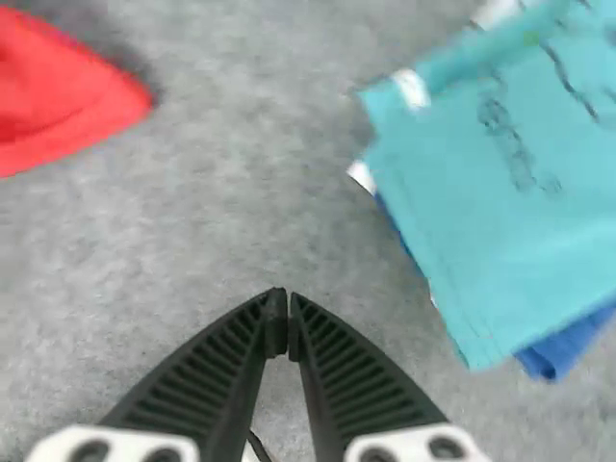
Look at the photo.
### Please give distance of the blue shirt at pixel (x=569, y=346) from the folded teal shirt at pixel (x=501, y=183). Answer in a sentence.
The segment joining the blue shirt at pixel (x=569, y=346) and the folded teal shirt at pixel (x=501, y=183) has a length of 9.7cm.

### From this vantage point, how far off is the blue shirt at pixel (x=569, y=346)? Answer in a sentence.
The image puts the blue shirt at pixel (x=569, y=346) at a depth of 22.7cm.

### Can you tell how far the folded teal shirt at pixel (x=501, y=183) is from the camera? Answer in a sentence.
In this image, the depth of the folded teal shirt at pixel (x=501, y=183) is roughly 20.4cm.

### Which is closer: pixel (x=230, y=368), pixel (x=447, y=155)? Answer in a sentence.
Of pixel (x=230, y=368) and pixel (x=447, y=155), the shallower in depth is pixel (x=230, y=368).

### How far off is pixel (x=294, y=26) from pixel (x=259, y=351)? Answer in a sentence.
distance from pixel (x=259, y=351) to pixel (x=294, y=26) is roughly 18.4cm

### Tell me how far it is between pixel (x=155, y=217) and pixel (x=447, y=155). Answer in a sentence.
The 3D distance between pixel (x=155, y=217) and pixel (x=447, y=155) comes to 16.0cm.

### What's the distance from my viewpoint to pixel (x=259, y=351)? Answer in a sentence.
The depth of pixel (x=259, y=351) is 11.4cm.

